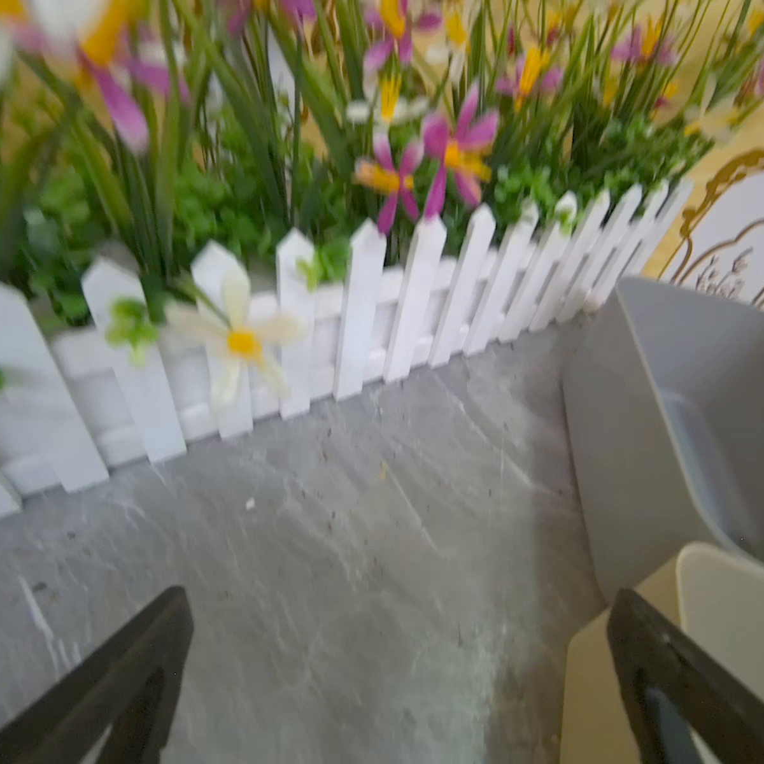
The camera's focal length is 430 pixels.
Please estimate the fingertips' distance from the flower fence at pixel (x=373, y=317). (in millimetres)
172
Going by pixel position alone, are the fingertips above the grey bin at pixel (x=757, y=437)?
no
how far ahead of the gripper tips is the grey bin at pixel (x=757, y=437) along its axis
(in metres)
0.192
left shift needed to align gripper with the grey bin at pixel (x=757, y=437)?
no
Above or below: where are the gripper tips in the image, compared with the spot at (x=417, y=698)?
above
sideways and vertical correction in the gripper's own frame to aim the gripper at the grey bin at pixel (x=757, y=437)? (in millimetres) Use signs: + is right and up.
(264, -91)
